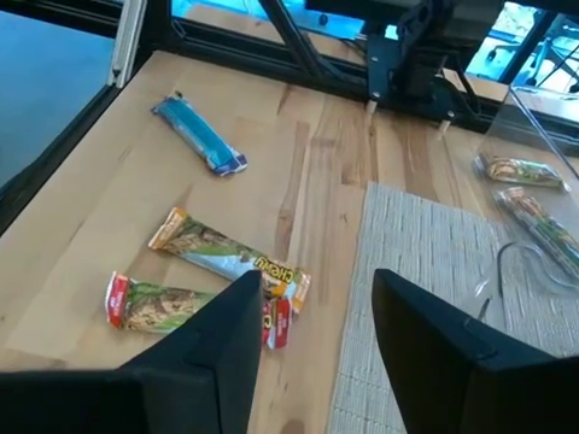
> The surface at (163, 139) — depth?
16.4 inches
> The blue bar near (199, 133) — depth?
16.2 inches
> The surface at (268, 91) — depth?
20.7 inches
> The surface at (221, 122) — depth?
18.1 inches
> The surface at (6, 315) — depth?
10.4 inches
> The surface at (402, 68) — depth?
20.9 inches
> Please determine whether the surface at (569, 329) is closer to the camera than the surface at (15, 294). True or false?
false
